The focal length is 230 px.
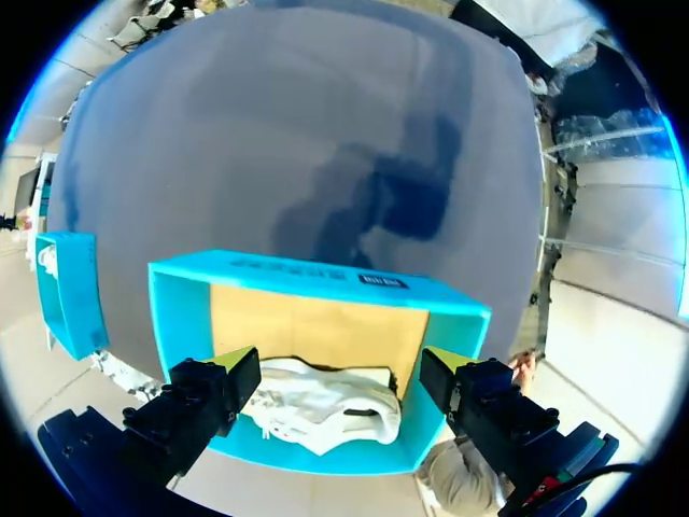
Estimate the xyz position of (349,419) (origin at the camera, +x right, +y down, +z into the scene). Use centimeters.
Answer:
(1.1, 24.7, 30.2)

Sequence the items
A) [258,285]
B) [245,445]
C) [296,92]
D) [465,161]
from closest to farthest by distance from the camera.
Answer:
[258,285]
[245,445]
[296,92]
[465,161]

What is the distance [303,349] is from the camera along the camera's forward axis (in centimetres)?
34.2

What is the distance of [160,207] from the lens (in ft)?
1.005

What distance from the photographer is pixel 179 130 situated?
0.940 ft

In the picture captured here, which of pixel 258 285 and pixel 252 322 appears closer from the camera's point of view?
pixel 258 285

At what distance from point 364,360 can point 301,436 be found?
0.160m

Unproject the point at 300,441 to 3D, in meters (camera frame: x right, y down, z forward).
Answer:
(-0.059, 0.253, 0.249)

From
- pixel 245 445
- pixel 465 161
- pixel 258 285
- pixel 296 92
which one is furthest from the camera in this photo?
pixel 465 161

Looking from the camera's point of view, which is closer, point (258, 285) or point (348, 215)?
point (258, 285)

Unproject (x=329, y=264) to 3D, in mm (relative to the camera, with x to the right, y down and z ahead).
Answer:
(-18, 1, 329)

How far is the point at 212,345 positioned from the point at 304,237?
9.85 inches

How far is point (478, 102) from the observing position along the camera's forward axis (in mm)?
293

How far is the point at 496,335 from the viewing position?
359mm

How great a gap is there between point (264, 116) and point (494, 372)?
40.2 centimetres

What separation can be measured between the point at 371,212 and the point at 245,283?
205 millimetres

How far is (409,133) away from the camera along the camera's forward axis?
11.94 inches

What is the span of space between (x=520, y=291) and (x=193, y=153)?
2.159ft

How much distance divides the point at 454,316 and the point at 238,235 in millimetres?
328

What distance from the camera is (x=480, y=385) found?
0.062 meters

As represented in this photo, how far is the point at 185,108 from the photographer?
279 millimetres

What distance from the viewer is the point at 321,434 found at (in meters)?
0.251

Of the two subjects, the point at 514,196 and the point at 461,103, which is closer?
the point at 461,103
